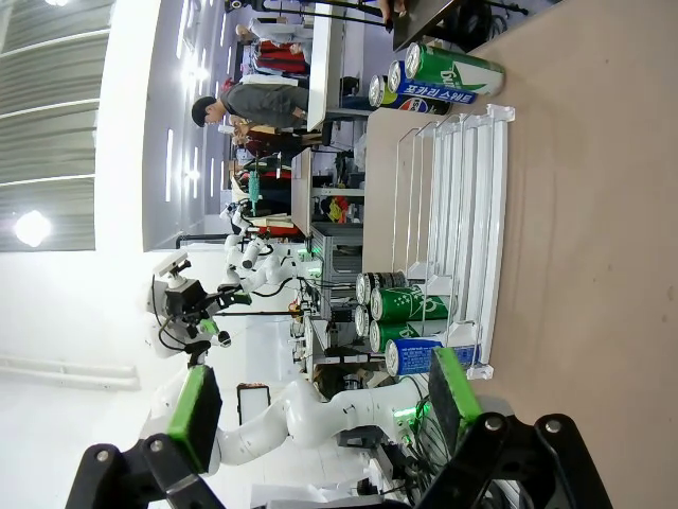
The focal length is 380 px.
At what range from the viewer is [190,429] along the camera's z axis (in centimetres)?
10.9

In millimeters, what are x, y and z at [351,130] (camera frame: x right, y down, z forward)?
(114, -1530, 4259)

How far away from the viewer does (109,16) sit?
10.968 feet

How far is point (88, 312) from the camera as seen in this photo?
375.8 centimetres

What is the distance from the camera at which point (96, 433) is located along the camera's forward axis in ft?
9.85

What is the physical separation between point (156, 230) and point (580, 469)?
4824 millimetres

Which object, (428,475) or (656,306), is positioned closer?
(656,306)

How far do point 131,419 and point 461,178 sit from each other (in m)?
4.08

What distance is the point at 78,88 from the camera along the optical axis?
3409 millimetres

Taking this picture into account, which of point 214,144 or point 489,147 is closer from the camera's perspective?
point 489,147

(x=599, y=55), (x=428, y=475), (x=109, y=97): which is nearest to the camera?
(x=599, y=55)

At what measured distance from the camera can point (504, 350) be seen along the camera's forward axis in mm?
486

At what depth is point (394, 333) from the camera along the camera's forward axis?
0.58m

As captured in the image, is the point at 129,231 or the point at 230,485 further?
the point at 129,231

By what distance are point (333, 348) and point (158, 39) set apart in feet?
12.90

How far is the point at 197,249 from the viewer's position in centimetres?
427.0

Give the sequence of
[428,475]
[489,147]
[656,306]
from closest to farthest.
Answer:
[656,306], [489,147], [428,475]

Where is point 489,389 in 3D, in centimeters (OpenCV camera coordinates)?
(21.8, 18.4, 51.7)

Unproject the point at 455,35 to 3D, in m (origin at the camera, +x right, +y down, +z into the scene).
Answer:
(0.501, -1.005, 1.440)

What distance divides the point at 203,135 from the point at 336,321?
4334 millimetres

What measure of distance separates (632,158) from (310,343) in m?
2.66

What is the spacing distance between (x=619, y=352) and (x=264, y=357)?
3.10 m

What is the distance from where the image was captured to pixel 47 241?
357.9 centimetres
